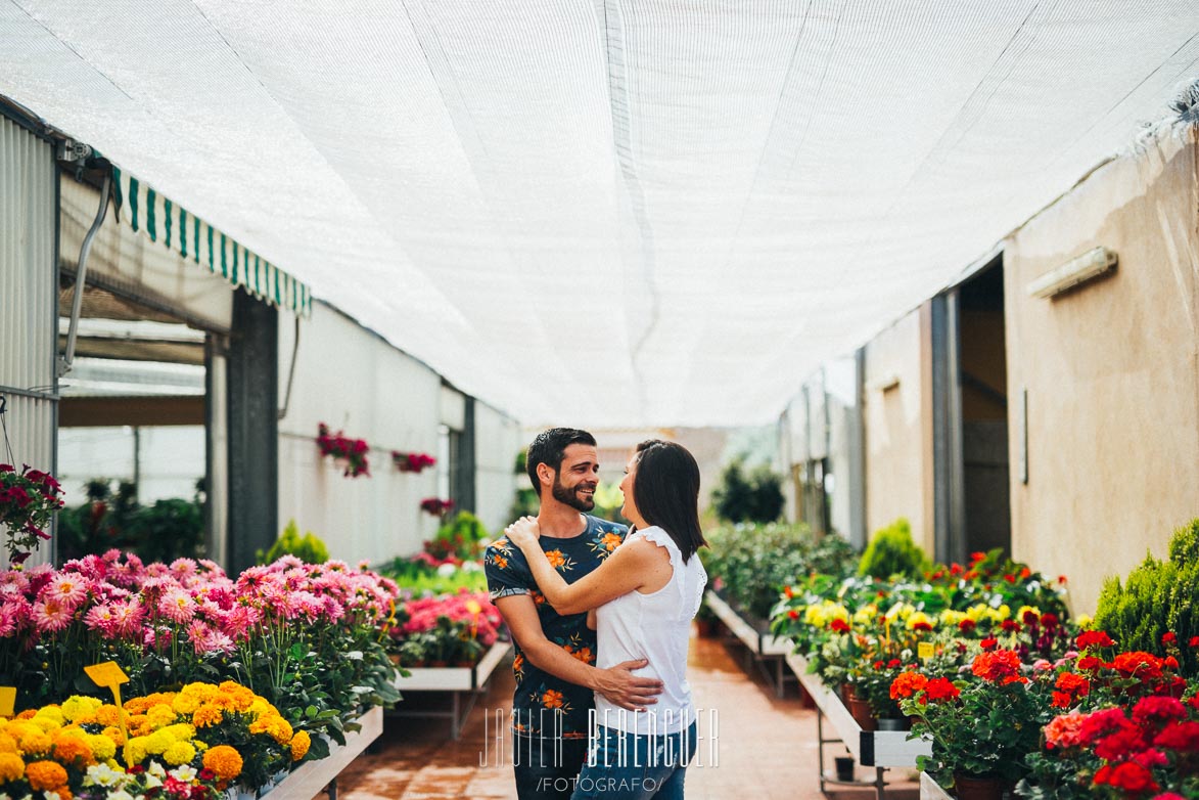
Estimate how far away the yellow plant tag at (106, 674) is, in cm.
261.5
